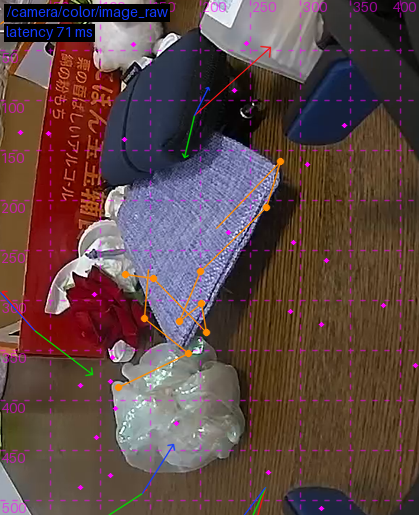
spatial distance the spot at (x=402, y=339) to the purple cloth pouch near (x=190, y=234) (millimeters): 124
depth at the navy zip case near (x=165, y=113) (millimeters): 260
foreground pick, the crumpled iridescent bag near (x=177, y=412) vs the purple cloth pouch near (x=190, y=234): crumpled iridescent bag
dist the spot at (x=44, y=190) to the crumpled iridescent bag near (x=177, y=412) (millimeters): 225
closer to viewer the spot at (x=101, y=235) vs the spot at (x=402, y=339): spot at (x=402, y=339)
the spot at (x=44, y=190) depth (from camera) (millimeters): 390
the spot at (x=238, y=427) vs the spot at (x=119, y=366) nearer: spot at (x=238, y=427)
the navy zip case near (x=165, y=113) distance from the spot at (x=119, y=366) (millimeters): 211
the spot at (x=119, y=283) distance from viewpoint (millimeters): 347
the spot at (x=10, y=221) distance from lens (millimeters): 597
